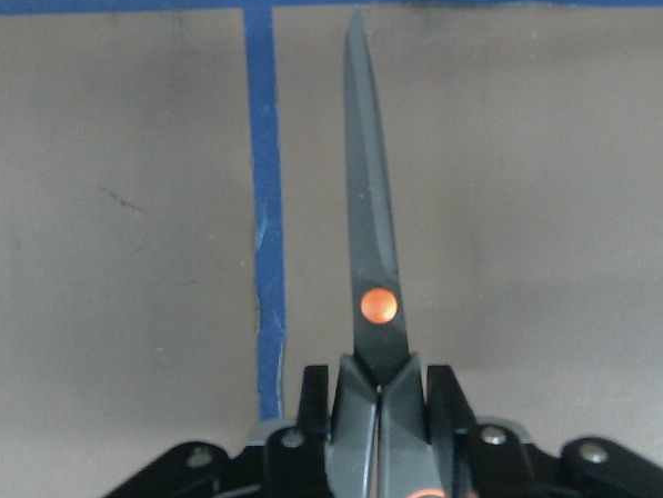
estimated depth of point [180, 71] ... 18 centimeters
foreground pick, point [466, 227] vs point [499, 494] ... point [499, 494]
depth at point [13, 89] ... 18 centimeters
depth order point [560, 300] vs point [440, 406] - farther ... point [560, 300]
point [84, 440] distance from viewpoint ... 20 centimeters
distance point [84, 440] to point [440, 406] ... 14 centimeters
